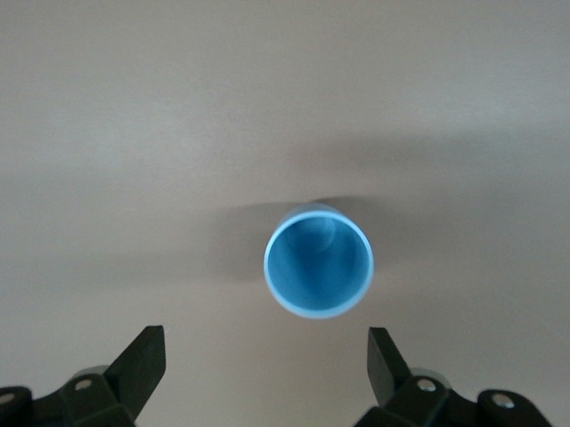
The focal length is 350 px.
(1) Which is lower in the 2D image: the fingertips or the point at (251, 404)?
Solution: The point at (251, 404).
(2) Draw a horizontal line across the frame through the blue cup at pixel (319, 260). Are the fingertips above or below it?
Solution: Below.
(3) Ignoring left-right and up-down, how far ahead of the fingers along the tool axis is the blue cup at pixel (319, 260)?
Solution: Approximately 0.175 meters.
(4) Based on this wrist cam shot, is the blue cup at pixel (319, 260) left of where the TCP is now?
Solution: No
